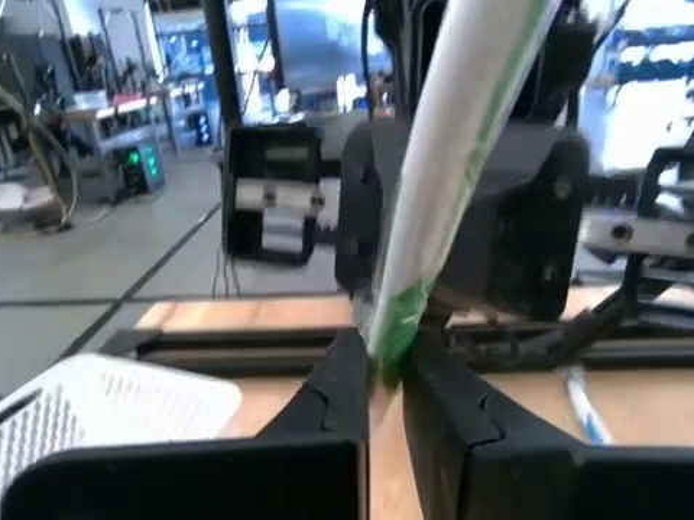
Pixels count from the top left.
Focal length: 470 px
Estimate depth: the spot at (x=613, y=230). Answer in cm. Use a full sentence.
From the viewpoint of this photo, the spot at (x=613, y=230) is 14.7 centimetres away.

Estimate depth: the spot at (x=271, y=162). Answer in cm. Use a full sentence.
From the viewpoint of this photo, the spot at (x=271, y=162) is 19.0 centimetres away.

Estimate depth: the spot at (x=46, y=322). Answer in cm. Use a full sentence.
From the viewpoint of this photo, the spot at (x=46, y=322) is 234.8 centimetres away.

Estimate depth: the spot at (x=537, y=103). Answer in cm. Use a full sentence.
From the viewpoint of this photo, the spot at (x=537, y=103) is 16.9 centimetres away.

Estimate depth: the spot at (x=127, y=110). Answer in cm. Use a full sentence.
From the viewpoint of this photo, the spot at (x=127, y=110) is 446.2 centimetres away.

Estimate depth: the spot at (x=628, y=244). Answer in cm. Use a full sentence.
From the viewpoint of this photo, the spot at (x=628, y=244) is 14.6 centimetres away.

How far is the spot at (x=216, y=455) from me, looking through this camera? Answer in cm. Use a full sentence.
In this image, the depth of the spot at (x=216, y=455) is roughly 3.6 centimetres.

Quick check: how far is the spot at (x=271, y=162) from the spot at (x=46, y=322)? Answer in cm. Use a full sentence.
Measured point to point, the spot at (x=271, y=162) and the spot at (x=46, y=322) are 265.3 centimetres apart.

